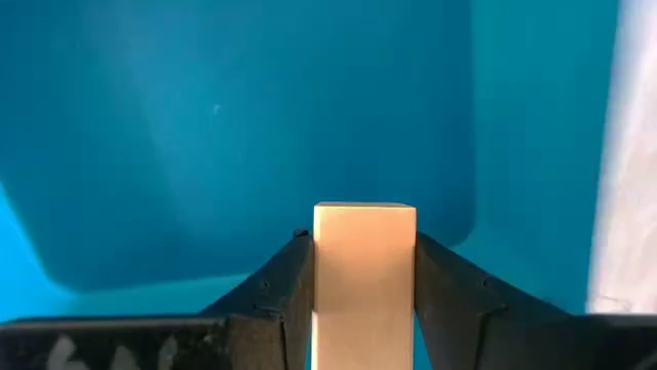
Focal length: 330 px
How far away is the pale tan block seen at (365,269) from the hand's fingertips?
1.4 cm
